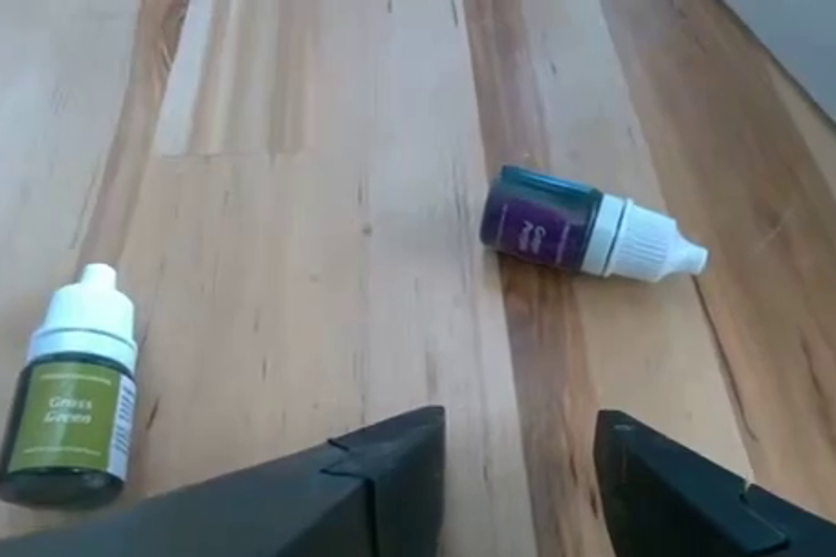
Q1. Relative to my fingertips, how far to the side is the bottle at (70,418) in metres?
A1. Should be 0.081m to the left.

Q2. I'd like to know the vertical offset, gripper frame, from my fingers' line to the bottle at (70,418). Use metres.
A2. It's 0.005m up.

